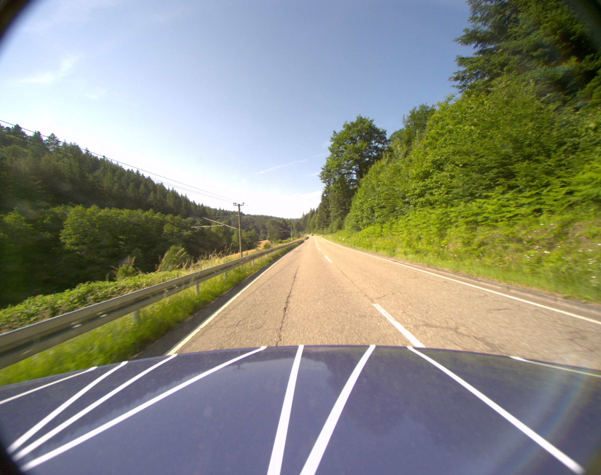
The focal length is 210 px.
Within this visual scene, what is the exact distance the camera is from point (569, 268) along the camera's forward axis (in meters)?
4.95

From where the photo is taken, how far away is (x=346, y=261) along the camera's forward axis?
46.6 ft

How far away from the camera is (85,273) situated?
199 feet

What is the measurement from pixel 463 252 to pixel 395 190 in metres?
11.6

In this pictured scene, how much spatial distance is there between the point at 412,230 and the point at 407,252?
1.91 metres

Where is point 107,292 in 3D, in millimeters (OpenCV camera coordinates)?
(-13545, 3644, 14675)

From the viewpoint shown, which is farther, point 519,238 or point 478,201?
point 478,201

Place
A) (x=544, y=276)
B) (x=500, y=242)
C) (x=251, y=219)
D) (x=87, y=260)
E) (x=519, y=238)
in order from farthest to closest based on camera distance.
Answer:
(x=87, y=260) > (x=251, y=219) > (x=500, y=242) > (x=519, y=238) > (x=544, y=276)

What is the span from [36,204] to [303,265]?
381ft

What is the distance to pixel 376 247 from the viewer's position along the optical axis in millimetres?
17995

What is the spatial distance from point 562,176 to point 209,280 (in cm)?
1224

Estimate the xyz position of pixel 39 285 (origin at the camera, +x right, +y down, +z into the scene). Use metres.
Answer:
(-80.69, 14.03, 64.92)

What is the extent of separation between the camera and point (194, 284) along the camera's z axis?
5.42m

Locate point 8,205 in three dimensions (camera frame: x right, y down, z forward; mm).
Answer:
(-90295, -10638, 64912)

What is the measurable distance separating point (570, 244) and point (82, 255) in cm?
9579

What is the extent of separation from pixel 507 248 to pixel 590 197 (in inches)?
86.0

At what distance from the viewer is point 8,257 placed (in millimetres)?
47586

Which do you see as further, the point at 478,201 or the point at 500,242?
the point at 478,201

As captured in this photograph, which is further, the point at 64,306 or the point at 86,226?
the point at 86,226

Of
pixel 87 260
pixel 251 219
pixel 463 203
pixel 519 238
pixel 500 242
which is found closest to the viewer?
pixel 519 238

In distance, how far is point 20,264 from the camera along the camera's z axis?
1988 inches

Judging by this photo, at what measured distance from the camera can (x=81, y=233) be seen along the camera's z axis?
204ft

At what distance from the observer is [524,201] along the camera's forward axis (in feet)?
25.2
